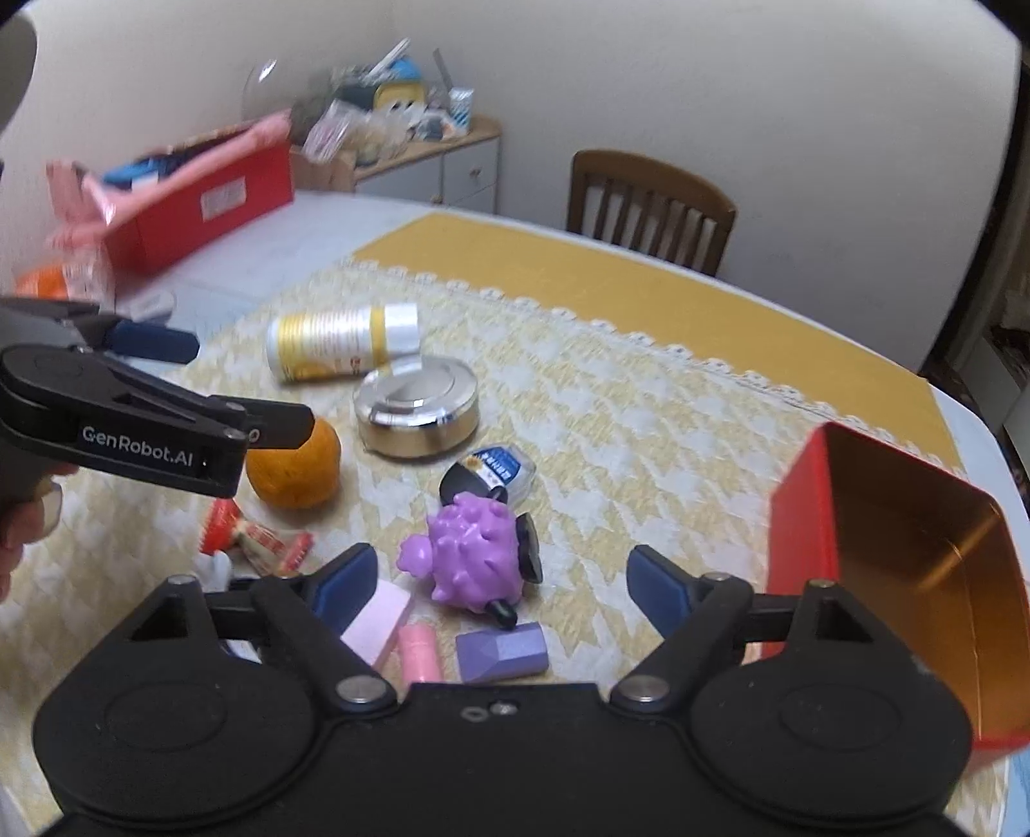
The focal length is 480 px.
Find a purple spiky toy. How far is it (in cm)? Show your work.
Location: (477, 550)
Endpoints: (424, 535), (541, 580)
Span in the image = √((541 − 424)² + (580 − 535)²) = 125 px
Actual span ≈ 5.4 cm
Depth = focal length × actual span / span in the image = 480 × 5.4 / 125 = 20.7 cm
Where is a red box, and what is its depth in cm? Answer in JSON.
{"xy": [863, 516], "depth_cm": 25.5}
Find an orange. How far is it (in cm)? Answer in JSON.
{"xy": [302, 478], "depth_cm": 21.8}
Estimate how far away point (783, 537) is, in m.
0.23
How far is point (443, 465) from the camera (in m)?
0.28
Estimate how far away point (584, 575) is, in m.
0.23
